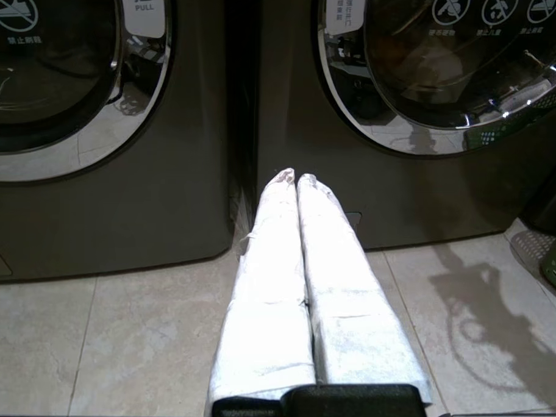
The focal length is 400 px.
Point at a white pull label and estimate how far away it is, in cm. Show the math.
Pixel: (344, 13)
Edges: (325, 12), (363, 12)
Size in the image = 363 - 325 = 38 px
Real size ≈ 5.4 cm
Distance from the camera = focal length × real size / size in the image = 400 × 5.4 / 38 = 56.8 cm
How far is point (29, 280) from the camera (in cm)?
88.7
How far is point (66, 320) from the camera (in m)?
0.83
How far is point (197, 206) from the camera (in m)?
0.81
